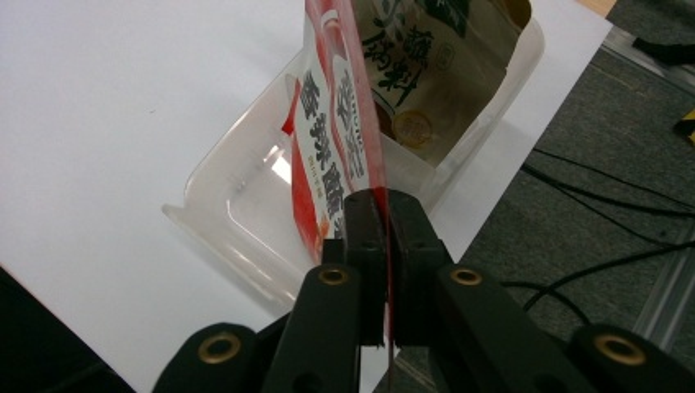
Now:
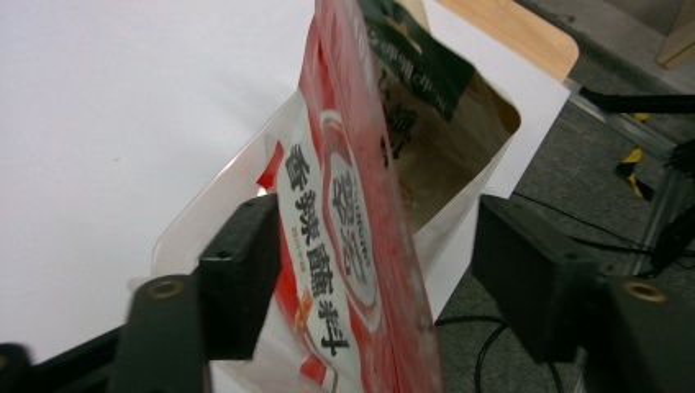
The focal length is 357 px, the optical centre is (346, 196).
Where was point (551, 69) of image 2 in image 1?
[594, 5]
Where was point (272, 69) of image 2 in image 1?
[294, 18]
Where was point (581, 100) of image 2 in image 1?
[634, 54]
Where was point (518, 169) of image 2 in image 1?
[550, 109]
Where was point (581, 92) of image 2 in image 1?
[634, 44]
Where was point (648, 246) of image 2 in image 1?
out of view
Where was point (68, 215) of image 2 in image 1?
[111, 162]
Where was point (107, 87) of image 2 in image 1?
[140, 44]
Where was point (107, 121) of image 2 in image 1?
[141, 76]
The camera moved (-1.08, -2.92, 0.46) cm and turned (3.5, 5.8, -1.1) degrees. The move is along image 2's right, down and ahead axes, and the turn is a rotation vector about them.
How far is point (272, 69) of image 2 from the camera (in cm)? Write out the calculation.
Match in image 1: (294, 18)
Lens distortion: small
Corrected for the turn = (294, 18) rotated by (-3.5, -5.8, 1.1) degrees = (262, 40)
Disparity in y = 40 - 69 = -29 px
Pixels from centre = 40 - 196 = -156 px
Depth = (focal length * move down - pixels from centre * move ahead) / disparity = (357 * (-2.92) - (-156) * 0.46) / (-29) = (-1042.44 - (-71.76)) / (-29) = -970.68 / (-29) = 33.5 cm
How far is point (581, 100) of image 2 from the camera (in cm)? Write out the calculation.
Match in image 1: (634, 54)
Lens distortion: small
Corrected for the turn = (634, 54) rotated by (-3.5, -5.8, 1.1) degrees = (576, 92)
Disparity in y = 92 - 100 = -8 px, too small to triangulate
Estimated depth: about 115.3 cm
